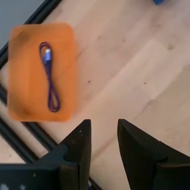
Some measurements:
Operator: Give the lateral move that would center the gripper on the orange bin at (19, 68).
Robot: left by 15.9 centimetres
Operator: Quick check: fingertips to the orange bin at (19, 68), along the approach axis, how far?
Robot: 26.3 centimetres
